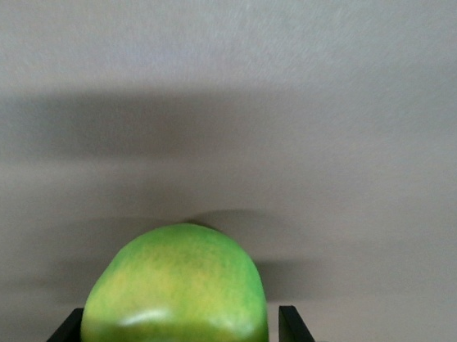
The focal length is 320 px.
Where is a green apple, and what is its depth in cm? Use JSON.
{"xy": [174, 321], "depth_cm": 11.6}
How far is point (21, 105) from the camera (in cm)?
14.3
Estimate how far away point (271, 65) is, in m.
0.136
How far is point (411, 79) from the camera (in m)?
0.138
